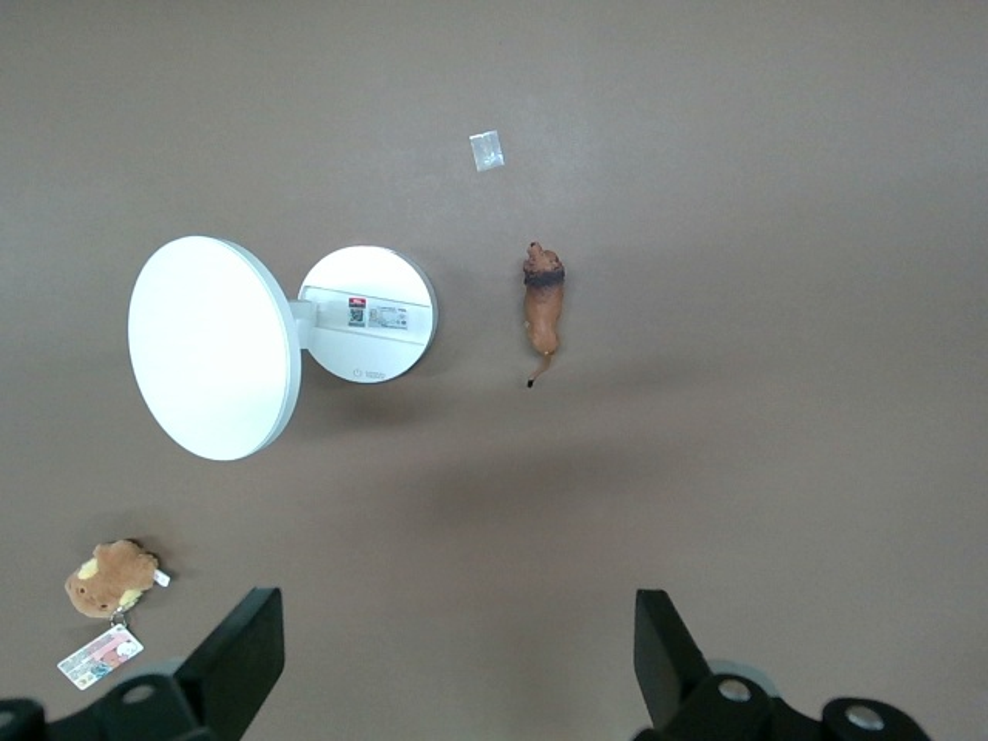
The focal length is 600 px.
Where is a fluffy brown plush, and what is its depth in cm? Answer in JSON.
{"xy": [108, 585], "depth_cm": 56.5}
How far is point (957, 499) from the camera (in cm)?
56.8
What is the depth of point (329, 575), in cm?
59.4
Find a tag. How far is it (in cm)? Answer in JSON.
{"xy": [115, 647], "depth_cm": 61.0}
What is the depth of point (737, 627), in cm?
59.7
